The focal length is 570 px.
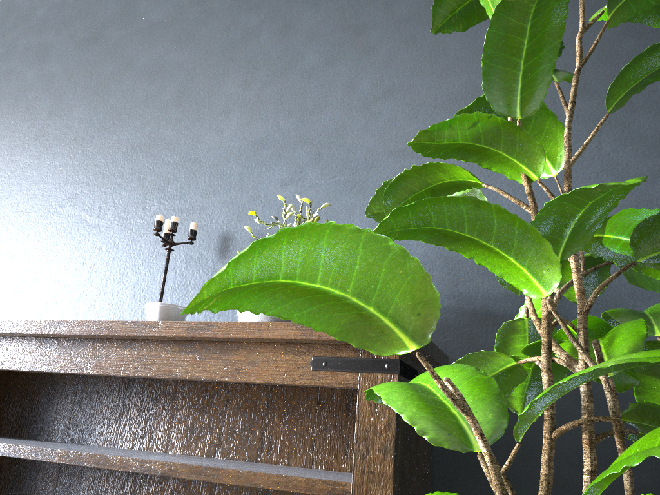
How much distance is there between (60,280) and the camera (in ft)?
7.21

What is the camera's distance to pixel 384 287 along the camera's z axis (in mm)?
561

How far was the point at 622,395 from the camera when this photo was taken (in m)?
1.42

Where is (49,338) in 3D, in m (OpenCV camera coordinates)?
(-0.77, 0.22, 1.57)

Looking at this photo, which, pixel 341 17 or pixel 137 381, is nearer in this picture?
pixel 137 381

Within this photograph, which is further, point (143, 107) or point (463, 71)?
point (143, 107)

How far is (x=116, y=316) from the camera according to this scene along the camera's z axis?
2047 mm

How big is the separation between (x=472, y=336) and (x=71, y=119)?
1.93 metres

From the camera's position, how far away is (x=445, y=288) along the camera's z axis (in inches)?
65.4

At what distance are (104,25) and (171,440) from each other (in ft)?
6.21

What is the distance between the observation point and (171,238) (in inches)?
74.8

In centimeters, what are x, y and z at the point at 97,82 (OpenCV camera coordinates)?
(-101, -76, 249)

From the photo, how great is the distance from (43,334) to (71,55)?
1.62m

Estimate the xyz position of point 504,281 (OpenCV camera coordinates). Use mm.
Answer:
(344, 49, 1127)

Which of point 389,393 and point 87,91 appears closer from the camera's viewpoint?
point 389,393

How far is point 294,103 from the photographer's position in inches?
81.5

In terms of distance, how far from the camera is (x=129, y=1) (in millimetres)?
2584

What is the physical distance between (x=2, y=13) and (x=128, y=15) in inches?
34.1

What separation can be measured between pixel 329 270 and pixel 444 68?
1557mm

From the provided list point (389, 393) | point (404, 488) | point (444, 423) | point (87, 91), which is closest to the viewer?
point (444, 423)

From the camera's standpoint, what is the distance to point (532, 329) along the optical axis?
1.02 m

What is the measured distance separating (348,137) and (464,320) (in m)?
0.74

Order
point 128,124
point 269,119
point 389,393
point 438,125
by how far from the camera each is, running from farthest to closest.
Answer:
point 128,124 > point 269,119 > point 438,125 > point 389,393
